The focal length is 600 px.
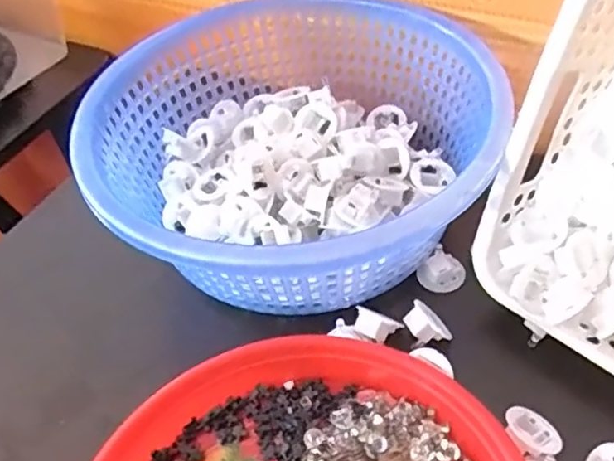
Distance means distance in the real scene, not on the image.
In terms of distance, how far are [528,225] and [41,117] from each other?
18.44 inches

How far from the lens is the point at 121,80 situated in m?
0.449

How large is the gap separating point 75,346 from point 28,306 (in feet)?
0.170

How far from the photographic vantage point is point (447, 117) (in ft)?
1.534

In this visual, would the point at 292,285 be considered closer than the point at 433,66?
Yes

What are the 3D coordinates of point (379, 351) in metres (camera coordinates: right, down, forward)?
(0.044, 0.073, 0.358)

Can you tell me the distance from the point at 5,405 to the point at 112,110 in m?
0.208

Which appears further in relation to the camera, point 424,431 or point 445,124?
point 445,124

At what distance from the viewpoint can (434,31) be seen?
1.501 ft

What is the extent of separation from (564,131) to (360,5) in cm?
20.1

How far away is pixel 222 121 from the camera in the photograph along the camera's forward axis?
0.509 meters

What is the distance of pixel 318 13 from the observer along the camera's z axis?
505 millimetres

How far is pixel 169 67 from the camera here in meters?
0.482

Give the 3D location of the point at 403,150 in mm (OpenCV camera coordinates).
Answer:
(73, -59, 450)

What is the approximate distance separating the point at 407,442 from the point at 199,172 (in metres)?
0.259

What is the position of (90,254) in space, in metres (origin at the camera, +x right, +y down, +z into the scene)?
(-0.152, 0.018, 0.435)

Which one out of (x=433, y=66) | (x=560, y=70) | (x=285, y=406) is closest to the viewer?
(x=560, y=70)

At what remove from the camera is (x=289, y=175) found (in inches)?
17.04

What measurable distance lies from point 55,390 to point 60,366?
15 millimetres

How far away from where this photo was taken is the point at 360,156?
0.442 metres

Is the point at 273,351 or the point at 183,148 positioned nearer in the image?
the point at 273,351

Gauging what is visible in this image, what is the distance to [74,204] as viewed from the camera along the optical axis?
46.8cm

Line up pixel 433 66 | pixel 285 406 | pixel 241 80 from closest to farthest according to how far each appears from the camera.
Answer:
pixel 285 406
pixel 433 66
pixel 241 80
